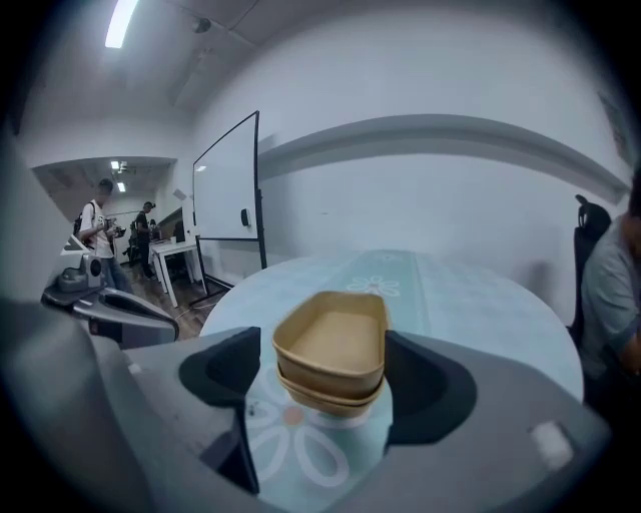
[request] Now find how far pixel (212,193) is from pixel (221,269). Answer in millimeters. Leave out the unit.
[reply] 1202
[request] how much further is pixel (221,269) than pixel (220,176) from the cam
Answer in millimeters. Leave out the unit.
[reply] 914
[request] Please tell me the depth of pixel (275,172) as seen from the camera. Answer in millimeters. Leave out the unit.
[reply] 1179
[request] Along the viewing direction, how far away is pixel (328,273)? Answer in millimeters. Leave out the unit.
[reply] 559
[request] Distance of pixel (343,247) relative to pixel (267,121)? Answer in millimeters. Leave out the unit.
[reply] 1168
